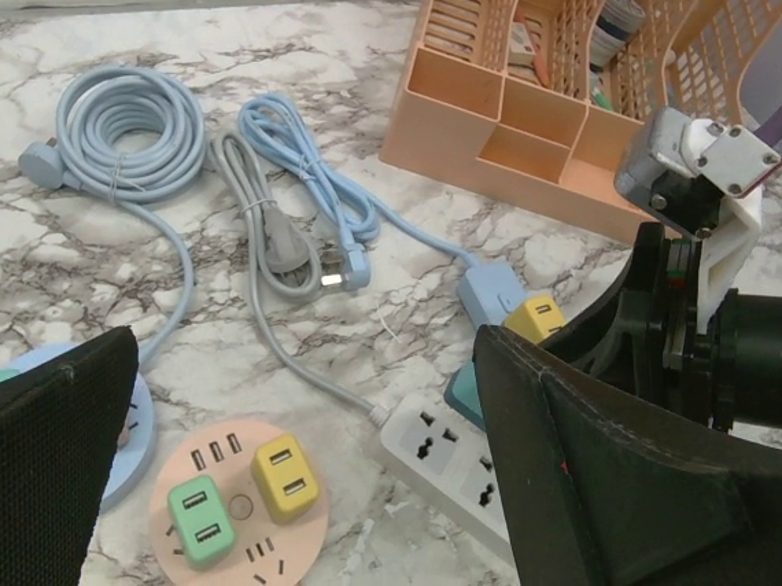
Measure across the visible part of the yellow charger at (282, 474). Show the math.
Real size: about 4.3 cm
Opposite edges: (267, 442), (301, 514)
Size in pixels = sqrt((301 - 267)^2 + (514 - 442)^2) = 80 px
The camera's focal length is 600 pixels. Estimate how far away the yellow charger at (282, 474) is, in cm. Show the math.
Distance = focal length * real size / size in pixels = 600 * 4.3 / 80 = 32.2 cm
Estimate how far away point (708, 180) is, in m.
0.209
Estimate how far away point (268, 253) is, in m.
0.462
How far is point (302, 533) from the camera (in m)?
0.356
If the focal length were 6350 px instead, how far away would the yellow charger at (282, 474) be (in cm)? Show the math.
Distance = focal length * real size / size in pixels = 6350 * 4.3 / 80 = 341.3 cm
